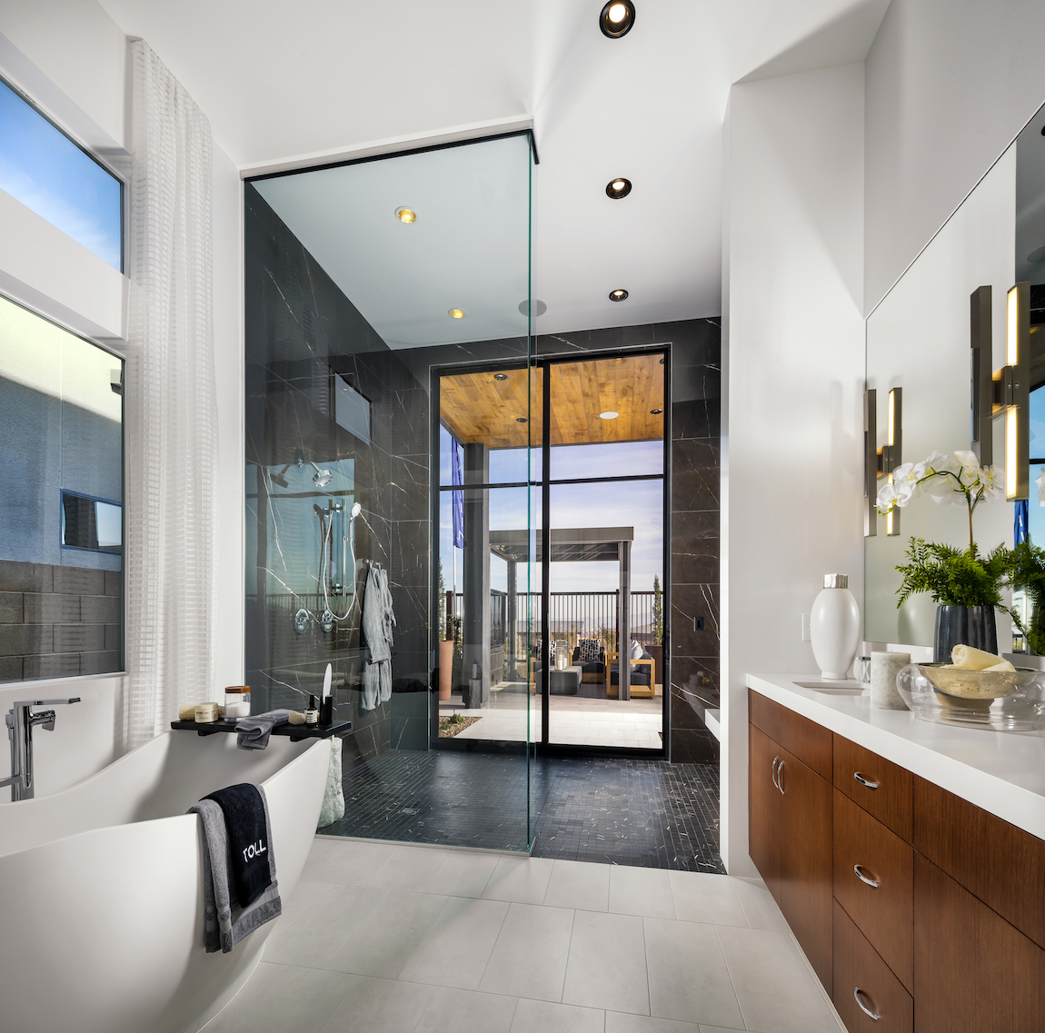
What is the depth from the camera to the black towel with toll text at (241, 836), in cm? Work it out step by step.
Opposite edges: (230, 786), (263, 892)
Physical span across the line of sight ~ 27.8 cm
Span in pixels = sqrt((263 - 230)**2 + (892 - 786)**2) = 111 px
Focal length ~ 600 px
Depth = focal length * physical span / span in pixels = 600 * 27.8 / 111 = 150.3 cm
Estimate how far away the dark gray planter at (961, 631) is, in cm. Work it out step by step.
Opposite edges: (934, 633), (996, 633)
Physical span across the line of sight ~ 16.3 cm
Span in pixels = 996 - 934 = 62 px
Depth = focal length * physical span / span in pixels = 600 * 16.3 / 62 = 157.7 cm
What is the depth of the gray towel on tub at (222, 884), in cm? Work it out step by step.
Opposite edges: (208, 798), (226, 952)
Physical span across the line of sight ~ 36.3 cm
Span in pixels = sqrt((226 - 208)**2 + (952 - 798)**2) = 155 px
Depth = focal length * physical span / span in pixels = 600 * 36.3 / 155 = 140.5 cm
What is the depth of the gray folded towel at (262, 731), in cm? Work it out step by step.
Opposite edges: (235, 728), (288, 715)
Physical span across the line of sight ~ 19.1 cm
Span in pixels = sqrt((288 - 235)**2 + (728 - 715)**2) = 55 px
Depth = focal length * physical span / span in pixels = 600 * 19.1 / 55 = 208.4 cm
